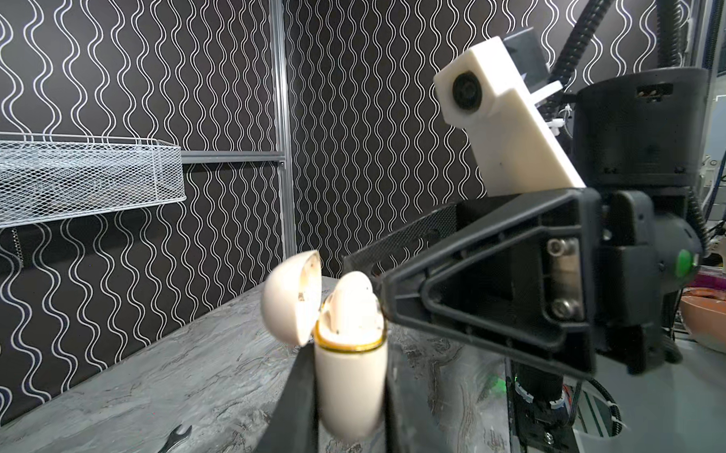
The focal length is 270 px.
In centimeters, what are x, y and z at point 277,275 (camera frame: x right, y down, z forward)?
(-2.6, 1.3, 8.2)

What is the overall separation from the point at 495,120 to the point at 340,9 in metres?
0.870

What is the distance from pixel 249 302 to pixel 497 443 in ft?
2.119

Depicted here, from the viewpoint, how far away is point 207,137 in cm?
72.9

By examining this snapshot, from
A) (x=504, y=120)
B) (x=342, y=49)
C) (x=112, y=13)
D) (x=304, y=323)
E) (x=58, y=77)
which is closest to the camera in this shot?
(x=304, y=323)

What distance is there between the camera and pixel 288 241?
105.2cm

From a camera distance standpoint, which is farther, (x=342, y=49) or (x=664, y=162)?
(x=342, y=49)

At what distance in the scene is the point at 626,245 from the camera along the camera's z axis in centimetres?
10.6

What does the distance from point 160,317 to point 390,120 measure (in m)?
0.773

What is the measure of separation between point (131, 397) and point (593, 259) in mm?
670

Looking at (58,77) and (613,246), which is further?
(58,77)

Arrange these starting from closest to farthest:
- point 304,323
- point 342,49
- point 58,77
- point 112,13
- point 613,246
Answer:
point 304,323 → point 613,246 → point 58,77 → point 112,13 → point 342,49

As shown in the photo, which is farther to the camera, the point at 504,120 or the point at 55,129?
the point at 55,129

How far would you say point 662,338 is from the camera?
0.109 m

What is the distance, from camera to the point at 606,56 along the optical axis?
0.564 m

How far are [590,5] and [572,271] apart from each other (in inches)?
4.98

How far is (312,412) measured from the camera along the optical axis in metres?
0.068

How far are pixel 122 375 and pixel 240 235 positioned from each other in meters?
0.415

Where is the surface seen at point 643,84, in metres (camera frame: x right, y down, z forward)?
(0.151, -0.072, 0.146)

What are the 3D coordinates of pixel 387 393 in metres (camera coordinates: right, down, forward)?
(0.006, 0.042, 0.077)

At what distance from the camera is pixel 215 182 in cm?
76.3

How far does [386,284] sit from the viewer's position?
9.6cm

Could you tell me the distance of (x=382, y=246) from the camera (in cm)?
14.7
